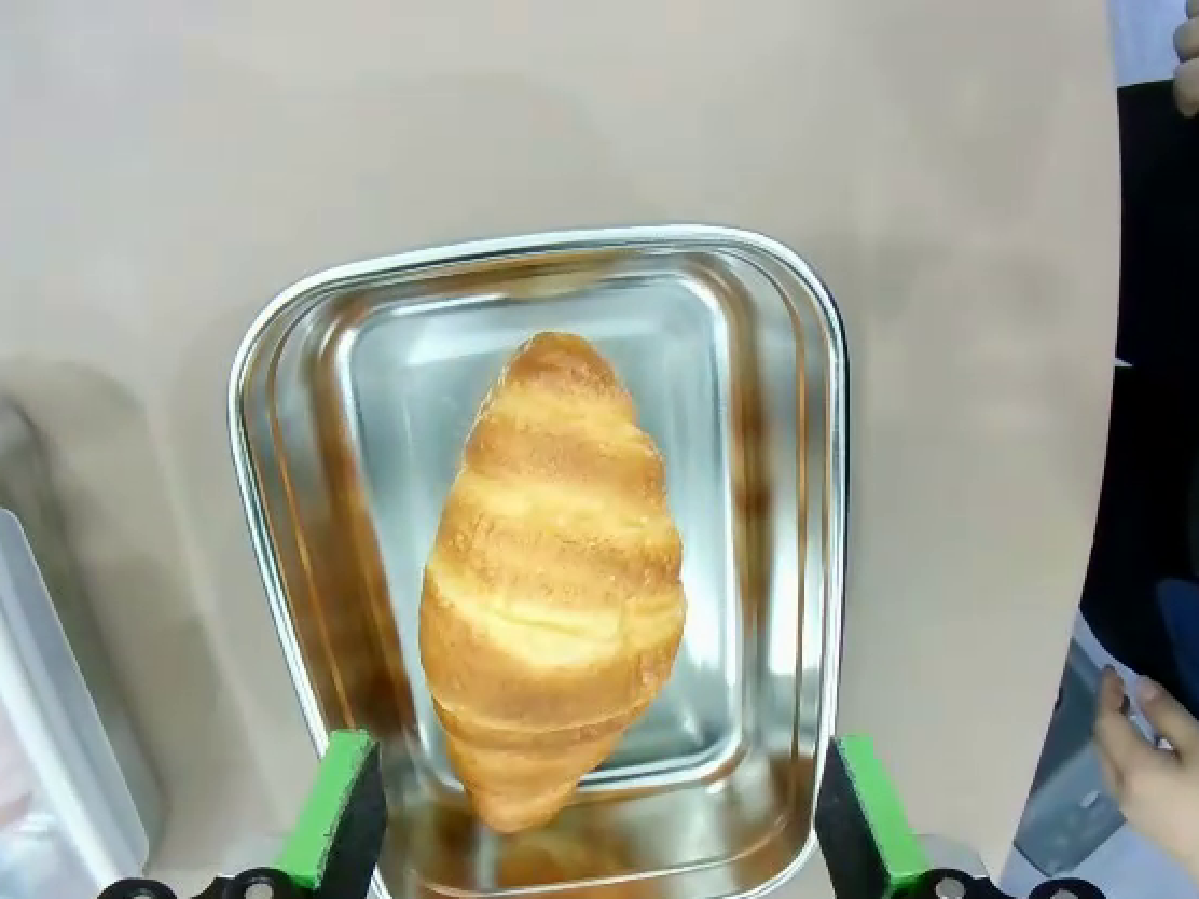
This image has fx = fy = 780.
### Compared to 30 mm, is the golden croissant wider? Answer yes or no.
Yes

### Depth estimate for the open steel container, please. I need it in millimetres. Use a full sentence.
The photo places the open steel container at a depth of 166 mm.

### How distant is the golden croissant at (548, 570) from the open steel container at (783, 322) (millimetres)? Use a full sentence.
Going straight from the open steel container to the golden croissant covers 77 mm.

